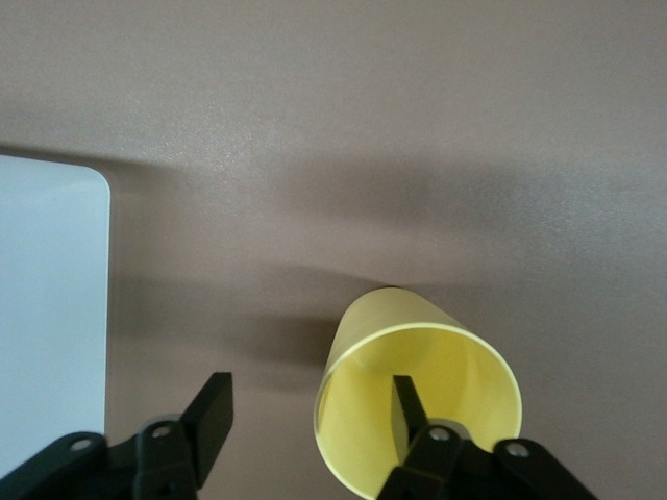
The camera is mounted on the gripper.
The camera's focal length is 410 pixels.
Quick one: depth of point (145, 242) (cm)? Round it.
Roughly 22 cm from the viewpoint.
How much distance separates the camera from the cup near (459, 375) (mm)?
It's roughly 197 mm from the lens.
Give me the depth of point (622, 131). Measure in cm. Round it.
Point (622, 131) sits about 21 cm away.
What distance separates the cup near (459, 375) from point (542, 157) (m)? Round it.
0.12 m
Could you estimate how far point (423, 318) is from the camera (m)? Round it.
Point (423, 318) sits about 0.15 m away.
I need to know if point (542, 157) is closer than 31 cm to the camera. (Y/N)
Y
